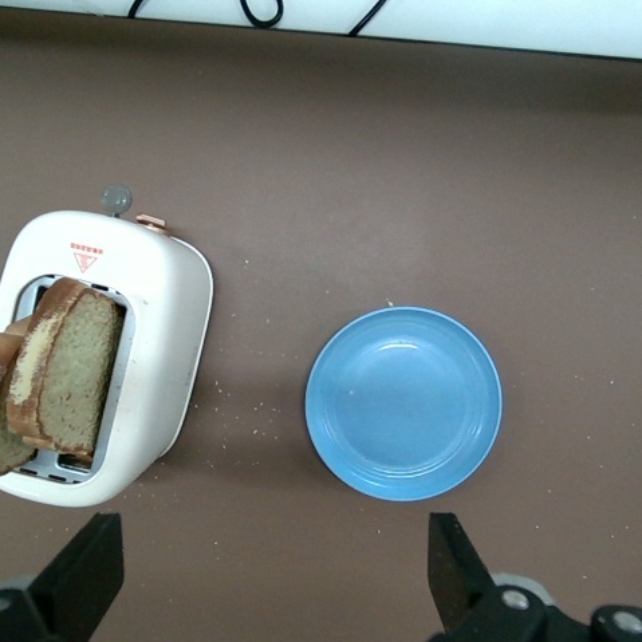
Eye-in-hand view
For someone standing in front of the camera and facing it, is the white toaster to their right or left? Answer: Right.
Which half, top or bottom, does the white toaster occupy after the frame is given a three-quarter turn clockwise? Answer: Bottom.
